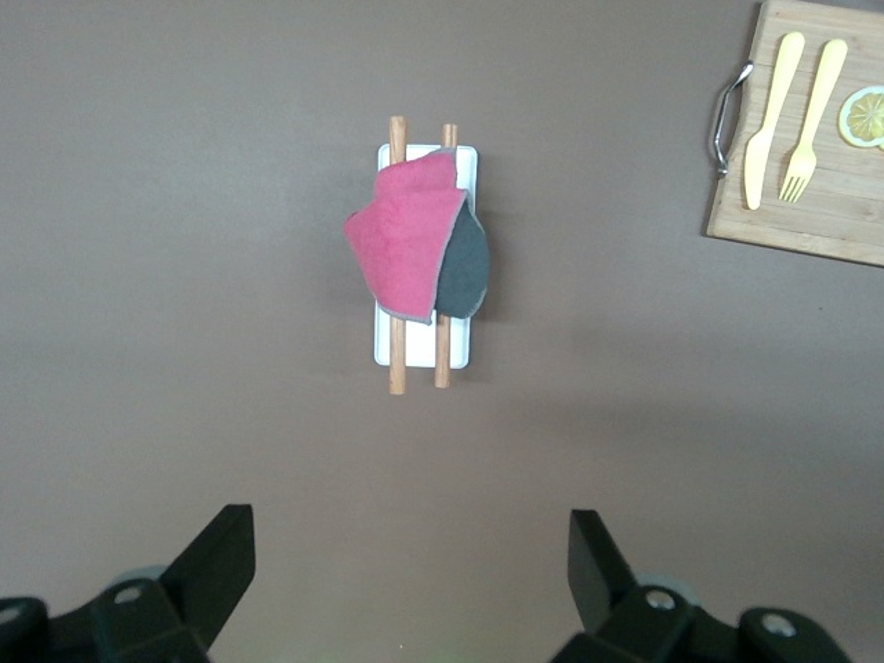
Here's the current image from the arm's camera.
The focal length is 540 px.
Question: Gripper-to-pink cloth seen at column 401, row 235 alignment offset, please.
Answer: Left by 2.9 centimeters, up by 12.3 centimeters.

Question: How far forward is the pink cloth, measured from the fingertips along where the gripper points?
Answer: 30.6 centimeters.

